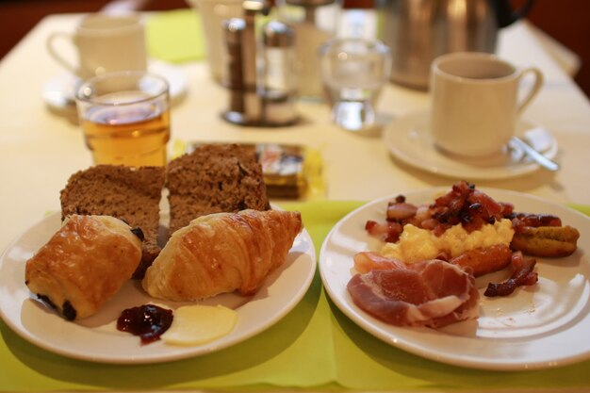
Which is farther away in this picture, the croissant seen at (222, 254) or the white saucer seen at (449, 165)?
The white saucer
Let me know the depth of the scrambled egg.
Around 706 mm
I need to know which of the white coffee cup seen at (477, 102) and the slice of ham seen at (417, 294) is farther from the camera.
The white coffee cup
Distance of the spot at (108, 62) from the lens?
Around 1024 mm
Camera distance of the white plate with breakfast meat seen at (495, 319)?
Around 649 mm
